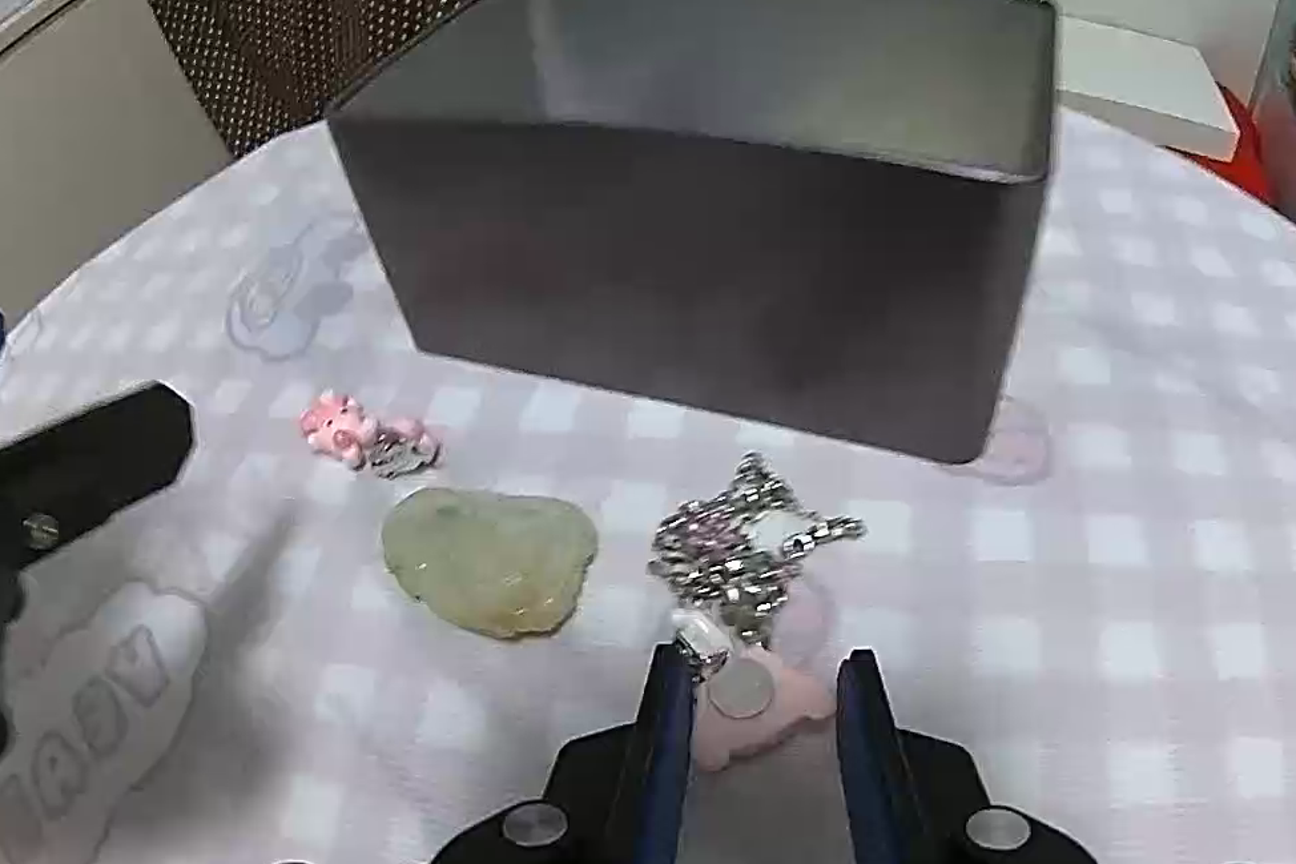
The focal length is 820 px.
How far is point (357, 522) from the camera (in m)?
0.162
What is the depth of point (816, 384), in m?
0.159
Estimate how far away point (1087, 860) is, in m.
0.069
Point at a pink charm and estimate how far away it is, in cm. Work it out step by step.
Position in the image: (749, 704)
Edges: (730, 659), (772, 747)
Size in the image = √((772 - 730)² + (747 - 659)²) = 98 px
Real size ≈ 1.7 cm
Distance from the camera = focal length × real size / size in the image = 820 × 1.7 / 98 = 14.2 cm
